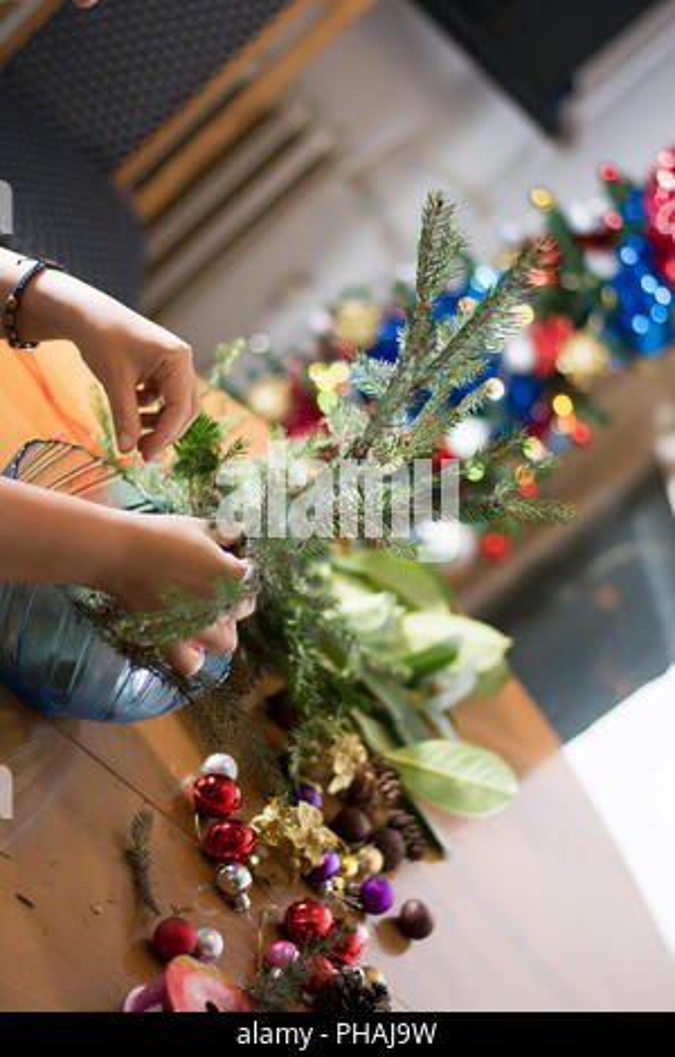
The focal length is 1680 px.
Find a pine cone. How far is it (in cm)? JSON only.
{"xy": [352, 995], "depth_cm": 91.3}
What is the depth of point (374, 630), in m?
1.180
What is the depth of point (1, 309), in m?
0.954
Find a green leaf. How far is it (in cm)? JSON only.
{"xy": [455, 777], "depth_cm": 113.9}
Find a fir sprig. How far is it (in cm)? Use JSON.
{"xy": [142, 860], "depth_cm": 89.4}
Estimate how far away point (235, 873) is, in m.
0.933
